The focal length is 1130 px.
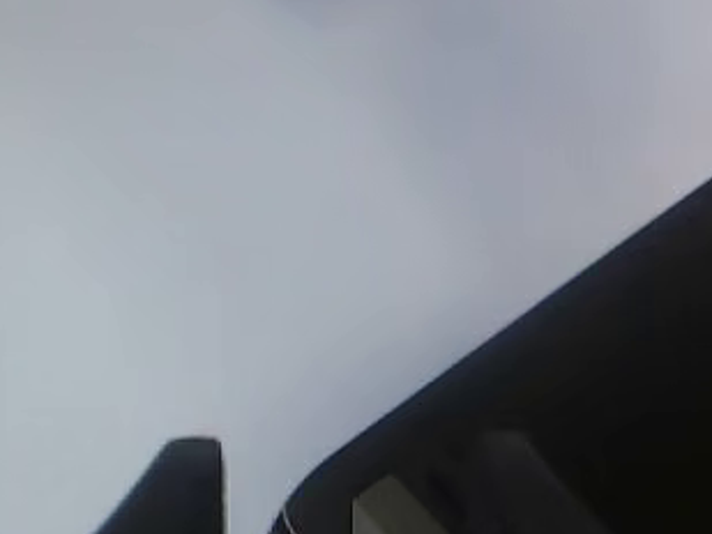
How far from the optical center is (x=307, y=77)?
306 millimetres

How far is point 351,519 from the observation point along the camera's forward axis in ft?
3.076

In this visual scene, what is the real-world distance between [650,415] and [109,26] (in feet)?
1.513

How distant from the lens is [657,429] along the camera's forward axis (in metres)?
0.653

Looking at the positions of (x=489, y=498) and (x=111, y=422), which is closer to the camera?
(x=489, y=498)

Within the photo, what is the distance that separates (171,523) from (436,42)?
0.761ft

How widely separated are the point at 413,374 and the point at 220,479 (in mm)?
204

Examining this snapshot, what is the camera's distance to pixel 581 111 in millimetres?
317

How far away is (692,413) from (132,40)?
45.9cm

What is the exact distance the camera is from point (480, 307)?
0.315 m

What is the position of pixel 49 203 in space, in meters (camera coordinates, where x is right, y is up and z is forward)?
(-0.081, 0.017, 0.298)

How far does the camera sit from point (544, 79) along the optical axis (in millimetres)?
315

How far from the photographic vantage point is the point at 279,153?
30.6 centimetres

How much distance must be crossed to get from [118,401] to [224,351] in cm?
3.1

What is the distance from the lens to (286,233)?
30.7cm

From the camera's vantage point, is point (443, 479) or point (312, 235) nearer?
point (312, 235)

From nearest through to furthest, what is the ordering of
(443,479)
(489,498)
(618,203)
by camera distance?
1. (489,498)
2. (618,203)
3. (443,479)

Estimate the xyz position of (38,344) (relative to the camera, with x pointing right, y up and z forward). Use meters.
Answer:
(-0.084, -0.020, 0.299)

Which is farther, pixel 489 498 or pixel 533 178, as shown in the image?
pixel 533 178

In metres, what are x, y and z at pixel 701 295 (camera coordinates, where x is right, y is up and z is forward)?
(0.230, -0.019, 0.767)

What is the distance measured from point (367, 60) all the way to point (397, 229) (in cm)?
4.7

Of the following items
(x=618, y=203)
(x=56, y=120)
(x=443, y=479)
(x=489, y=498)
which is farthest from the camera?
(x=443, y=479)

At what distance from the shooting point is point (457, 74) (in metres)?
0.312
